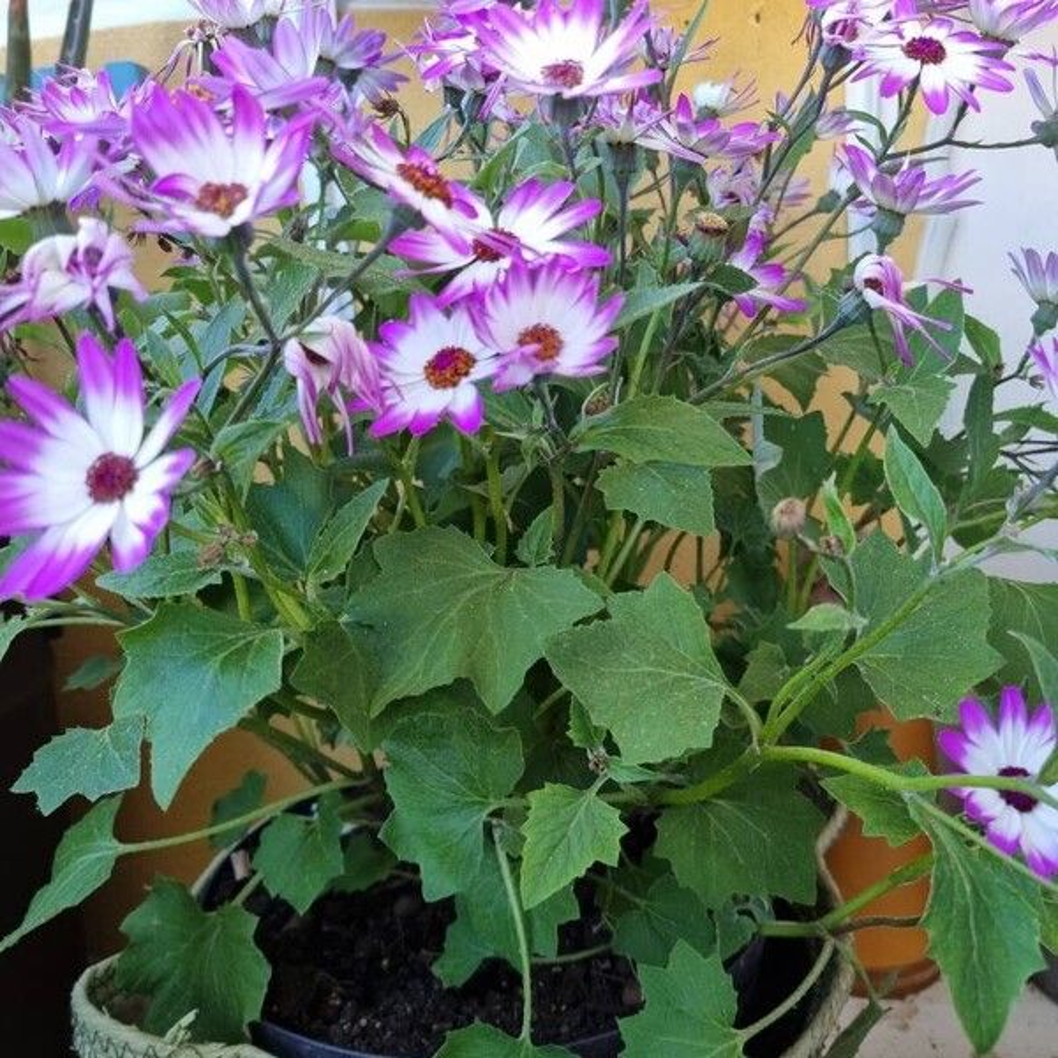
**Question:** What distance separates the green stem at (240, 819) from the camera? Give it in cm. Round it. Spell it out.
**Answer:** sixty-six centimetres

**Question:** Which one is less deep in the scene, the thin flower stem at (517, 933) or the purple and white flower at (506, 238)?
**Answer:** the purple and white flower

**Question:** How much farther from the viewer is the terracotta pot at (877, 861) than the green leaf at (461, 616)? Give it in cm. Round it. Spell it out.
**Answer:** thirty-five centimetres

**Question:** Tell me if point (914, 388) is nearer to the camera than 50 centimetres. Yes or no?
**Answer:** no

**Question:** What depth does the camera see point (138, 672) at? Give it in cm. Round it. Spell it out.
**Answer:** fifty-five centimetres

